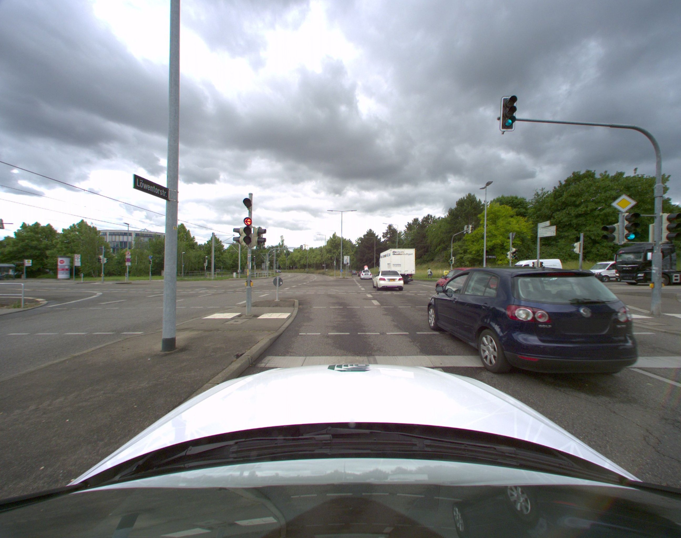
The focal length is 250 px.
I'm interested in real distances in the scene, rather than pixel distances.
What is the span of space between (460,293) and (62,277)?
64.9m

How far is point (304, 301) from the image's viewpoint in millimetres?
11720

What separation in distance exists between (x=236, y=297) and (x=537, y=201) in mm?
61309

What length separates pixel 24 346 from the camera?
5155 millimetres

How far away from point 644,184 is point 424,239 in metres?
40.6

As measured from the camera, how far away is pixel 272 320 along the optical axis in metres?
7.42

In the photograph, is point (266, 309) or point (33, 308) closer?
point (266, 309)

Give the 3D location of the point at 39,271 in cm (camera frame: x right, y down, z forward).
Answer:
(-6561, 84, 5470)

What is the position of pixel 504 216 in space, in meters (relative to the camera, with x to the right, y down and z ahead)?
(29.24, -9.37, 46.92)

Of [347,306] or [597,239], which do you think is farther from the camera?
[597,239]

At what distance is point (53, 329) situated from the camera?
6.76 meters

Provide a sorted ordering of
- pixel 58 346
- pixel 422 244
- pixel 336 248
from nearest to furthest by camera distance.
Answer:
1. pixel 58 346
2. pixel 336 248
3. pixel 422 244

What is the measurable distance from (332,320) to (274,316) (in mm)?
1860

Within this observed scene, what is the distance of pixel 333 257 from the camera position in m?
61.0

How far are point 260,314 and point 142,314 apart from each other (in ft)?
14.0

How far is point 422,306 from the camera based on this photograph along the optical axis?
10.1 metres

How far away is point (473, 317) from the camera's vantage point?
4198mm

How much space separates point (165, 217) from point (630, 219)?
199ft

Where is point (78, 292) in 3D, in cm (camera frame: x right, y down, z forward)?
(-1917, 179, 1831)

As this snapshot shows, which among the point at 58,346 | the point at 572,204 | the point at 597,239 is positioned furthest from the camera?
the point at 572,204

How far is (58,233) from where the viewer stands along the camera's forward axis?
57.1 meters

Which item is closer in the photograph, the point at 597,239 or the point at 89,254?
the point at 597,239

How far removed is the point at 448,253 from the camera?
59.1 metres
